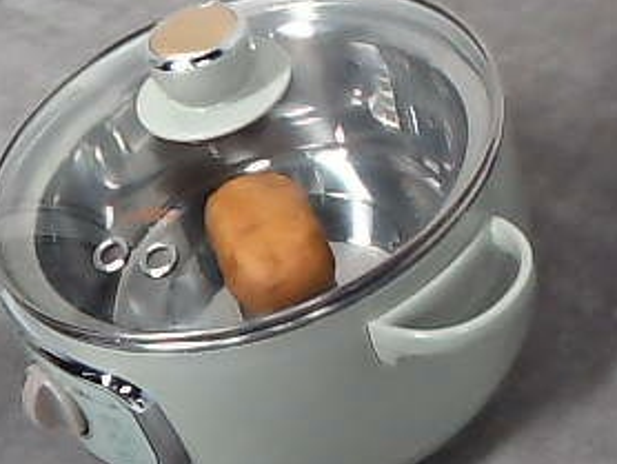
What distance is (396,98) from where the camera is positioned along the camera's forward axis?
1.688 ft

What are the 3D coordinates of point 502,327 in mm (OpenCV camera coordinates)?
(80, 39, 412)

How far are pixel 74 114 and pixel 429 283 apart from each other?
0.737ft

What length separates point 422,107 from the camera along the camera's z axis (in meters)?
0.499

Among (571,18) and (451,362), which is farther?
(571,18)

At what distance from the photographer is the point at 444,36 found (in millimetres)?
482

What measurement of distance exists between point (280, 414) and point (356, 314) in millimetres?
54

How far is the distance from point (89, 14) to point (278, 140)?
0.386 m

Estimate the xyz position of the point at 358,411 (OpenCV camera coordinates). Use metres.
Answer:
(0.020, 0.073, 0.404)

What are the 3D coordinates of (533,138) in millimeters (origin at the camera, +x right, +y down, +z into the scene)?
(137, -56, 619)

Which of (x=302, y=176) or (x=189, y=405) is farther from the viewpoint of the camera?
(x=302, y=176)

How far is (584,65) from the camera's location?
65.7 cm

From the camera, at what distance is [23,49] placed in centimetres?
85.5

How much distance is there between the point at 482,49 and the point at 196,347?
191 mm

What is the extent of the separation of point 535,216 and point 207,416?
0.256 m

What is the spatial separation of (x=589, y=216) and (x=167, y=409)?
0.912ft

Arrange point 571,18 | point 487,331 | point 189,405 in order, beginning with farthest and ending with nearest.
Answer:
point 571,18, point 189,405, point 487,331

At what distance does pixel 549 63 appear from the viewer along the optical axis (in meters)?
0.668

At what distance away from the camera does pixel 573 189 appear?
0.578 m

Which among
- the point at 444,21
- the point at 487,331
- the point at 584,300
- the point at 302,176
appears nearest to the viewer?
the point at 487,331

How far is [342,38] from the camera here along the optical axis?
52.0 cm

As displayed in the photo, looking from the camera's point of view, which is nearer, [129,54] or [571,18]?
[129,54]

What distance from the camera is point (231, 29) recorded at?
418 mm
